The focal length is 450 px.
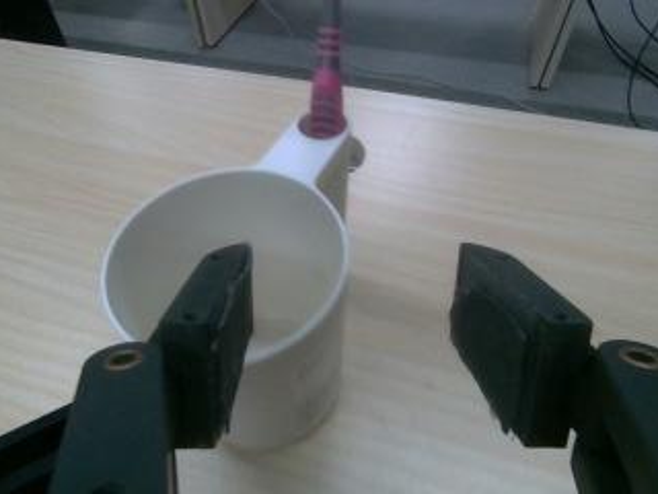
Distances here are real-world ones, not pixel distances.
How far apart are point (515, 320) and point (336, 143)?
0.351 ft

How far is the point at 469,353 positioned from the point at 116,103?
1.190 ft

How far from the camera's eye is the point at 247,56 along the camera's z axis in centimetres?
163.0

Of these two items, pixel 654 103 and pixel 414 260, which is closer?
pixel 414 260

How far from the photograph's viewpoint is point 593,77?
152.4 centimetres

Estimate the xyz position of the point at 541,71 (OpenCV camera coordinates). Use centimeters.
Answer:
(68.5, -56.7, 145.7)

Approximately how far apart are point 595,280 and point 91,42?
2.035 meters

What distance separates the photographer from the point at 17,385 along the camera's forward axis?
0.212 m

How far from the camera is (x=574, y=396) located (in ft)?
0.239

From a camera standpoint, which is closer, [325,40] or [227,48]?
[325,40]

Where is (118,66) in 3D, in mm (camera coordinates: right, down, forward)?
(-190, -162, 394)

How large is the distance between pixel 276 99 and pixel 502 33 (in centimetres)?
168.8

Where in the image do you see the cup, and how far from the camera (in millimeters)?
(297, 375), 136 millimeters

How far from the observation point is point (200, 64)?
1610 millimetres

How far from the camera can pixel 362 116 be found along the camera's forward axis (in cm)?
34.2

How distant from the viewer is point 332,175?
0.555 feet

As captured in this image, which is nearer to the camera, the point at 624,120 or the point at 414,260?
the point at 414,260

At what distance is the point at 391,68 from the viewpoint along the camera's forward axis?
5.198 feet
